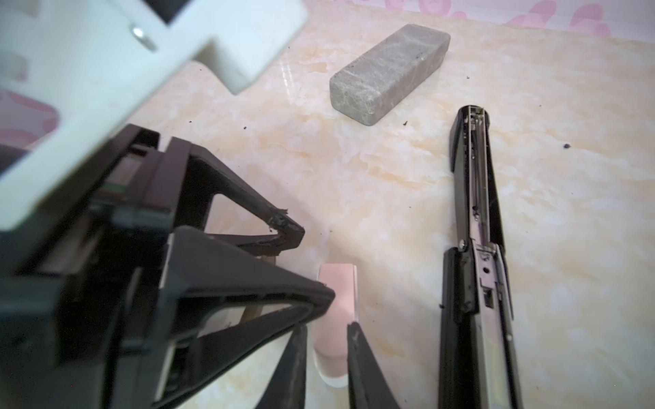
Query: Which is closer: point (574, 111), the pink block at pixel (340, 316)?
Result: In the comparison between point (574, 111) and the pink block at pixel (340, 316), the closer to the camera is the pink block at pixel (340, 316).
